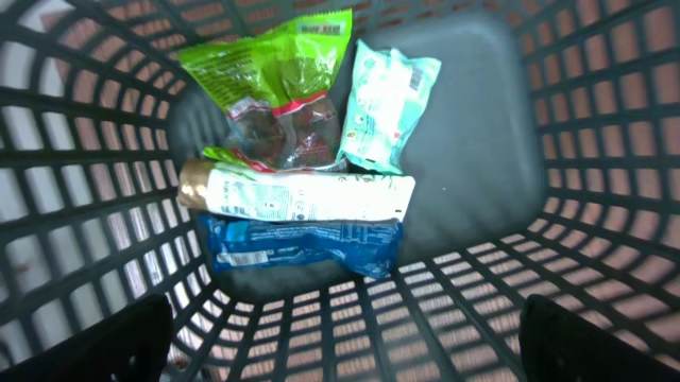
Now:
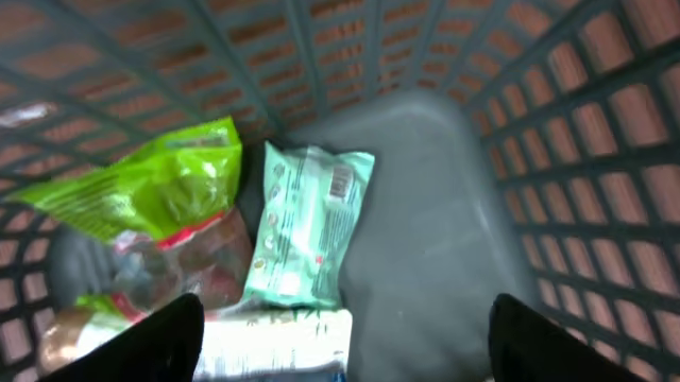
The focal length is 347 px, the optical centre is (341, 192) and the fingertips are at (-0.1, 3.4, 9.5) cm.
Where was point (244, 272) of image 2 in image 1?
[336, 141]
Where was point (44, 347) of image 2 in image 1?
[181, 184]
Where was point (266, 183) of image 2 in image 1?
[355, 73]
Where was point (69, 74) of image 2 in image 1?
out of view
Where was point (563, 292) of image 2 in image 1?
[568, 176]
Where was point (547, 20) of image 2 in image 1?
out of view
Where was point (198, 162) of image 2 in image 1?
[313, 47]
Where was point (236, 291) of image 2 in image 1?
[329, 155]
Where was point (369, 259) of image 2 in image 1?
[425, 145]
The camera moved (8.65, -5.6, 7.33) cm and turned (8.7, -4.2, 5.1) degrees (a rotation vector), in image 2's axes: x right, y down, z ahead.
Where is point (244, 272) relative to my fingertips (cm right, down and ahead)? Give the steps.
Same point in image 1: (336, 141)
Lens distortion: small
With the camera's turn undone = (336, 141) rotated by (-8.7, 4.2, -5.1) degrees = (359, 193)
Shift in x = 359 − 244 = 115 px
Pixels from centre = 359 − 341 = 18 px
Depth = (focal length × move right − pixels from centre × move ahead) / shift = (347 × 8.65 − 18 × 7.33) / 115 = (3001.55 − 131.94) / 115 = 2869.61 / 115 = 25.0 cm
Right of the camera = (x − centre x) × depth / focal length = (244 − 341) × 25.0 / 347 = -7.0 cm
Down from the camera = (y − centre y) × depth / focal length = (272 − 192) × 25.0 / 347 = 5.8 cm
Offset = (right, down, depth) − fingertips = (-7.0, 5.8, 25.0) − (-0.1, 3.4, 9.5) = (-6.9, 2.4, 15.5) cm
Between the fingers? no
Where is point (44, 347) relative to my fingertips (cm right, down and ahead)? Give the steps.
Same point in image 1: (181, 184)
Lens distortion: small
With the camera's turn undone = (181, 184) rotated by (-8.7, 4.2, -5.1) degrees = (212, 249)
Shift in x = 212 − 44 = 168 px
Pixels from centre = 212 − 341 = -129 px
Depth = (focal length × move right − pixels from centre × move ahead) / shift = (347 × 8.65 − (-129) × 7.33) / 168 = (3001.55 − (-945.57)) / 168 = 3947.12 / 168 = 23.5 cm
Right of the camera ≈ -20.4 cm
Down from the camera ≈ 10.7 cm
Offset = (right, down, depth) − fingertips = (-20.4, 10.7, 23.5) − (-0.1, 3.4, 9.5) = (-20.3, 7.3, 14.0) cm
Between the fingers? no
